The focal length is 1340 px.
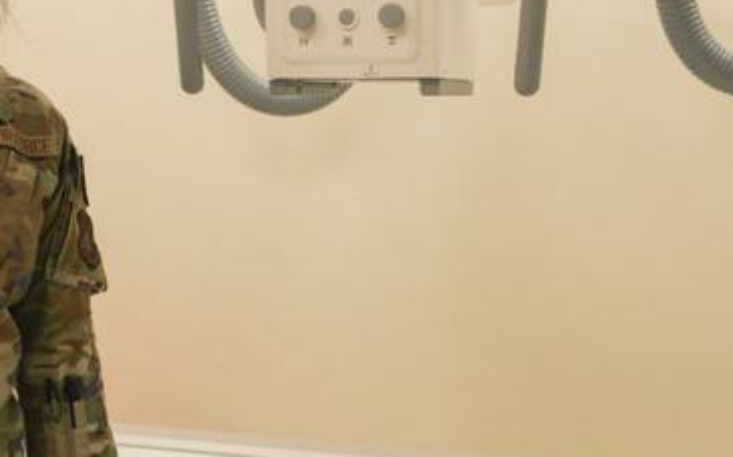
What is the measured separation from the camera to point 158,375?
122 inches

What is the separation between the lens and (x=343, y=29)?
152 cm

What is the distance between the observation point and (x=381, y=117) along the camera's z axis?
2.86m

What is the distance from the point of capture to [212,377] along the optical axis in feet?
10.0

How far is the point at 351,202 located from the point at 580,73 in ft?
1.82

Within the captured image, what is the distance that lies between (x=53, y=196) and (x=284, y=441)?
799 mm

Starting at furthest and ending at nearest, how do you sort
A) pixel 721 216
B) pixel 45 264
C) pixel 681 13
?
pixel 721 216 > pixel 681 13 > pixel 45 264

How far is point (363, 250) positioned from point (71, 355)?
1423 millimetres

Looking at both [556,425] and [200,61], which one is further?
[556,425]

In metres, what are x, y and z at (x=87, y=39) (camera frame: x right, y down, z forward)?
(-0.64, -0.43, 3.04)

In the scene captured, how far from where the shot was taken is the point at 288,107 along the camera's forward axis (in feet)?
6.86

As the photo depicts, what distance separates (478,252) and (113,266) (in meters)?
0.86

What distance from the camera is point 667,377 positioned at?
2768 mm

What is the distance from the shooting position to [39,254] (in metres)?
1.50

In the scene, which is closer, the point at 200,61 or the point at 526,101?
the point at 200,61

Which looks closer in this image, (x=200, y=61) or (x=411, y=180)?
(x=200, y=61)

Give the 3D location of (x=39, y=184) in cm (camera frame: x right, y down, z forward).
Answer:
(-36, -5, 146)

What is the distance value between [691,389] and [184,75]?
1442mm

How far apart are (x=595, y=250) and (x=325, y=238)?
22.7 inches

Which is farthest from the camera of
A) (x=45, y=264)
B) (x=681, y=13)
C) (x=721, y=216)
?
(x=721, y=216)

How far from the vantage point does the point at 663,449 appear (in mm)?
2783

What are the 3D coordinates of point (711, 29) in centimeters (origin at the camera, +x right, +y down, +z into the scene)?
(67, -39, 266)

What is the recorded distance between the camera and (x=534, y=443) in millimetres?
2855
